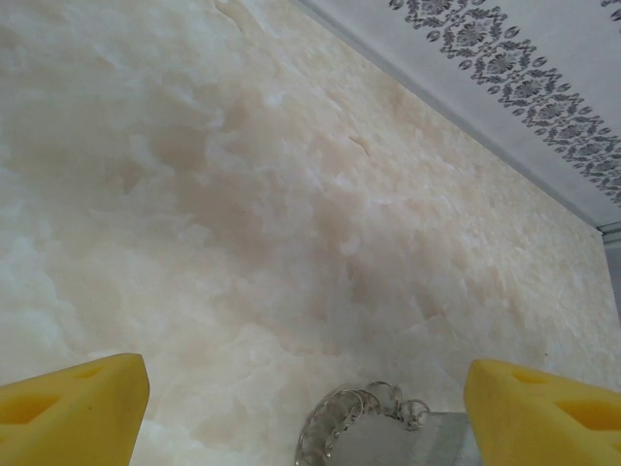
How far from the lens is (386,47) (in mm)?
434

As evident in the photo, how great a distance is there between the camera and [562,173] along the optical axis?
0.62 metres

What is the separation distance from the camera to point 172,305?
0.743 ft

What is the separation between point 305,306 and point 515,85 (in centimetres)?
40.6

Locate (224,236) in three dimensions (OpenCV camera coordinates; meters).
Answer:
(-0.054, 0.000, 0.258)

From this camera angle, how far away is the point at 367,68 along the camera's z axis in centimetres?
40.7

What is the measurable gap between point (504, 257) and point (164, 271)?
409 mm

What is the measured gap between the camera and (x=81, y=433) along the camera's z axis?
0.224ft

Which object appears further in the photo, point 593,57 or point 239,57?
point 593,57

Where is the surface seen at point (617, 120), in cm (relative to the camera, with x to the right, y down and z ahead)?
(42.4, -15.6, 51.0)

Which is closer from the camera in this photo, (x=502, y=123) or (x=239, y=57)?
(x=239, y=57)

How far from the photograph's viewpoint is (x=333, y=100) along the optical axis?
361mm

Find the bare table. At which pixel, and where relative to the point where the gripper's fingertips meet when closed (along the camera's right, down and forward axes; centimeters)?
(243, 195), offset (-4.5, -6.3, 18.2)

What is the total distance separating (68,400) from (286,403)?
0.20m

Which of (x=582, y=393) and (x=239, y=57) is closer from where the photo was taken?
(x=582, y=393)

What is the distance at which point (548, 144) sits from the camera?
562 millimetres

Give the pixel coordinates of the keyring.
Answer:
(354,419)

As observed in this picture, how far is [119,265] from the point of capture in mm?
216

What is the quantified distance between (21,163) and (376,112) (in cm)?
31.2
